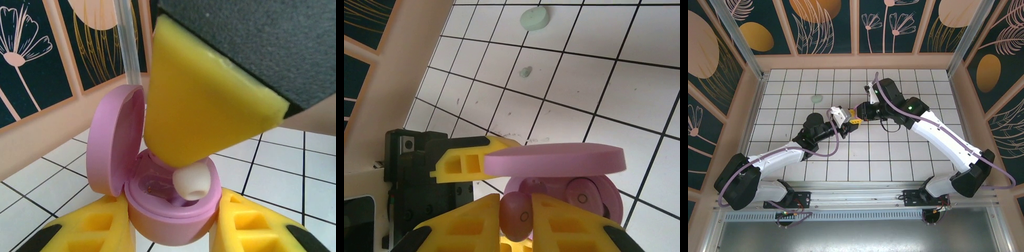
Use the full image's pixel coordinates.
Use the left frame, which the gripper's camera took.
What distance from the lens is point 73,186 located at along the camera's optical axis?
0.45 m

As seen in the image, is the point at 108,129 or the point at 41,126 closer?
the point at 108,129

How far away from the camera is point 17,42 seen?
473mm

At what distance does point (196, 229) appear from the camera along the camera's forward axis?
0.233 ft

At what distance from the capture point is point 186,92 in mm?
46

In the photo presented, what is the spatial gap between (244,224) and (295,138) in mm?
555

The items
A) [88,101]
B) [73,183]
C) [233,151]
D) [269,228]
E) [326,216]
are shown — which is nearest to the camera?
[269,228]

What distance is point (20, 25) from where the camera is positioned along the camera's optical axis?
0.47 m

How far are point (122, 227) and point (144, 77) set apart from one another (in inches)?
31.50

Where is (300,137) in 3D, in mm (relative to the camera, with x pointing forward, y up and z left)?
(535, -28, -349)

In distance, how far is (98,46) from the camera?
2.214 ft

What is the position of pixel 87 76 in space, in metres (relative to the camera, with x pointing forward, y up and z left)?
(0.657, 0.161, 0.253)

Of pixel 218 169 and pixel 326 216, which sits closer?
pixel 326 216

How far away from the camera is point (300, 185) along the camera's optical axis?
40.0 centimetres

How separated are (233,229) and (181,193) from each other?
1.8cm

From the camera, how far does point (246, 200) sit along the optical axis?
0.08m

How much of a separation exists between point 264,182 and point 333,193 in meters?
0.12
